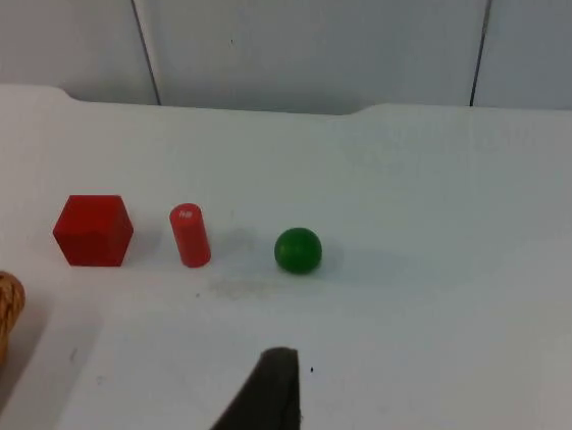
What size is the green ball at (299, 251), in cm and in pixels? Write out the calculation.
Real size ≈ 4.3 cm
Opposite edges: (274, 251), (321, 251)
Apparent size = 321 - 274 = 47 px
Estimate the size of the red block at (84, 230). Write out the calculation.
Real size ≈ 7.4 cm
Opposite edges: (54, 230), (133, 230)
Apparent size = 133 - 54 = 79 px
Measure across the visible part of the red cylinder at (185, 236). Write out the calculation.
Real size ≈ 2.7 cm
Opposite edges: (175, 239), (205, 231)
Apparent size = sqrt((205 - 175)^2 + (239 - 231)^2) = 31 px
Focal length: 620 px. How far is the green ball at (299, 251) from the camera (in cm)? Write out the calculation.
Distance from the camera = focal length * real size / apparent size = 620 * 4.3 / 47 = 56.7 cm
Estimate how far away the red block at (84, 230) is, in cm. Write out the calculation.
Distance from the camera = focal length * real size / apparent size = 620 * 7.4 / 79 = 58.1 cm
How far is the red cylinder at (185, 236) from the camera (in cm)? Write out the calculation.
Distance from the camera = focal length * real size / apparent size = 620 * 2.7 / 31 = 54.0 cm
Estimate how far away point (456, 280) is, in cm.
57.9
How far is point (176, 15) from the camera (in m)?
0.722
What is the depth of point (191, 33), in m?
0.735
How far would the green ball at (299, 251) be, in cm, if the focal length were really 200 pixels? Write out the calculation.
Distance from the camera = focal length * real size / apparent size = 200 * 4.3 / 47 = 18.3 cm
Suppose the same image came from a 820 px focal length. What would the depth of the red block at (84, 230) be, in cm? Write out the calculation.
Distance from the camera = focal length * real size / apparent size = 820 * 7.4 / 79 = 76.8 cm
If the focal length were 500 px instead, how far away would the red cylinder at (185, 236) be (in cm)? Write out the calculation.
Distance from the camera = focal length * real size / apparent size = 500 * 2.7 / 31 = 43.5 cm
